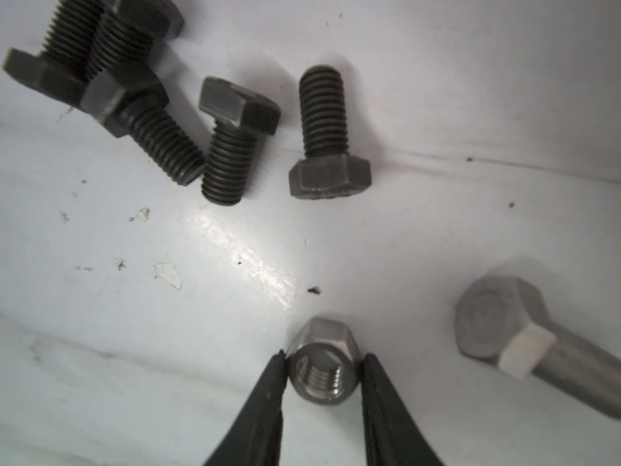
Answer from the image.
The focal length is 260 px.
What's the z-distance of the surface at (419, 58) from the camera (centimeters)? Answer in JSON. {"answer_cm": 7.5}
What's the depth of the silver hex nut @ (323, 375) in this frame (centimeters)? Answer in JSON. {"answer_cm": 9.3}
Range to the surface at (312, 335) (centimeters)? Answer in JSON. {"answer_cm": 8.9}
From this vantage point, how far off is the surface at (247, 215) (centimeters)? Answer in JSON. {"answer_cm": 9.7}
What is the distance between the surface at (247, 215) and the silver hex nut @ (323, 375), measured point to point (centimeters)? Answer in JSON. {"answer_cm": 5.9}
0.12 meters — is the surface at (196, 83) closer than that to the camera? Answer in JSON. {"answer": true}
